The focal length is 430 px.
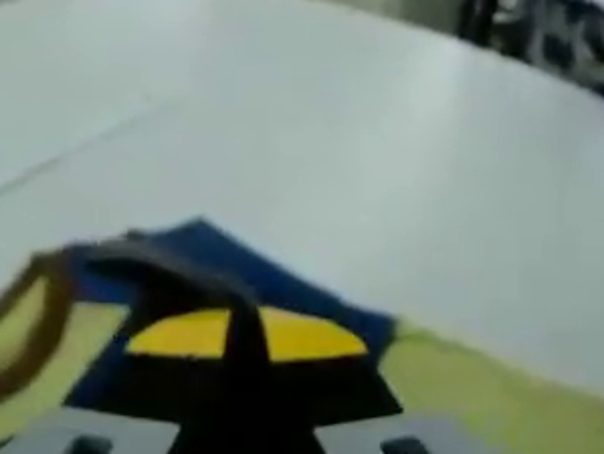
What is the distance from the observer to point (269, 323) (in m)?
0.11

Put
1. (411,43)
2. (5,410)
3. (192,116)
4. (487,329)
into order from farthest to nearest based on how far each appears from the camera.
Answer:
(411,43)
(192,116)
(487,329)
(5,410)

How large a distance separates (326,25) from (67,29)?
41.1 cm

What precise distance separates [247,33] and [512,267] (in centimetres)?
47.4

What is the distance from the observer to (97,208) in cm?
29.0

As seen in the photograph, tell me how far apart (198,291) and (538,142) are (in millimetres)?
434

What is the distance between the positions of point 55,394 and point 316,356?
16.6 centimetres

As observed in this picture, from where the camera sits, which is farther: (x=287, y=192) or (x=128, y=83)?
(x=128, y=83)

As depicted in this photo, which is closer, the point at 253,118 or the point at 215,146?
the point at 215,146

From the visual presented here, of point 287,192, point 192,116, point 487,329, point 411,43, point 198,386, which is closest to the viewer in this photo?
point 198,386

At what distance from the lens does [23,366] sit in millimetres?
190

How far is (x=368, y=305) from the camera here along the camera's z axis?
0.864 feet

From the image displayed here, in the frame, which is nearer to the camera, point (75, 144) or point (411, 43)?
point (75, 144)

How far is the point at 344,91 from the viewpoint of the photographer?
0.46 metres

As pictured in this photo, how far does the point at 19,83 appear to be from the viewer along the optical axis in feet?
1.32

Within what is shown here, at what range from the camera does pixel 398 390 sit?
0.22m

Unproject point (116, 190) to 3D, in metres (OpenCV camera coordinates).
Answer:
(-0.141, -0.024, 0.306)

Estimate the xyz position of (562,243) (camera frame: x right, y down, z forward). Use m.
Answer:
(0.220, 0.026, 0.317)

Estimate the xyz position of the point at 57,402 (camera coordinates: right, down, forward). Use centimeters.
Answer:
(-11.7, 9.7, 18.2)

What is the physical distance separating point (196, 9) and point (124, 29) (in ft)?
0.47

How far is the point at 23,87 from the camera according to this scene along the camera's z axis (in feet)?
1.31

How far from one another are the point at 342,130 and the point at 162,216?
195mm

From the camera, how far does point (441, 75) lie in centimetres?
52.4
